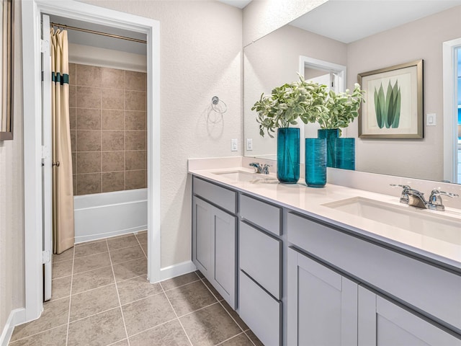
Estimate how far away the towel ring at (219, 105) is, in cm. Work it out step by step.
Endpoints: (217, 96), (217, 113)
Actual span ≈ 14.7 cm
Span in the image = 113 − 96 = 17 px
Focal length ≈ 260 px
Distance = focal length × actual span / span in the image = 260 × 14.7 / 17 = 224.8 cm
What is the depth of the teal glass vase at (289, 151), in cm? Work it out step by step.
Endpoints: (288, 127), (288, 183)
Actual span ≈ 35.2 cm
Span in the image = 183 − 127 = 56 px
Distance = focal length × actual span / span in the image = 260 × 35.2 / 56 = 163.4 cm
